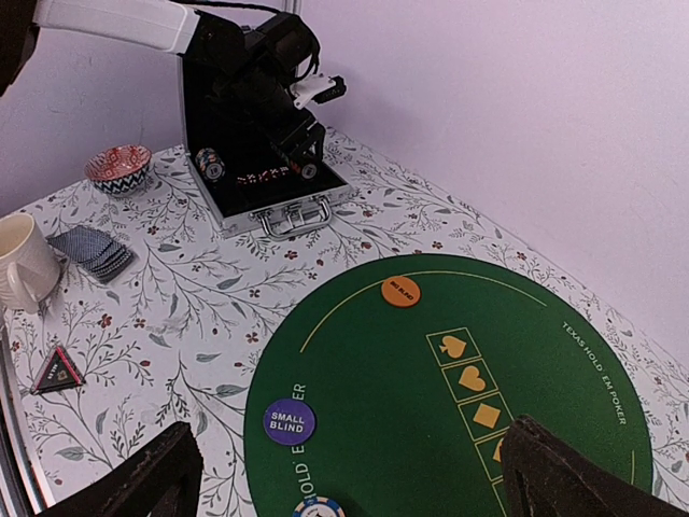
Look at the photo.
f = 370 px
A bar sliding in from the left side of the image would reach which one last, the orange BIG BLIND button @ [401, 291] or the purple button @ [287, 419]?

the orange BIG BLIND button

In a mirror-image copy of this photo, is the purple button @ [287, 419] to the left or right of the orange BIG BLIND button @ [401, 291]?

right

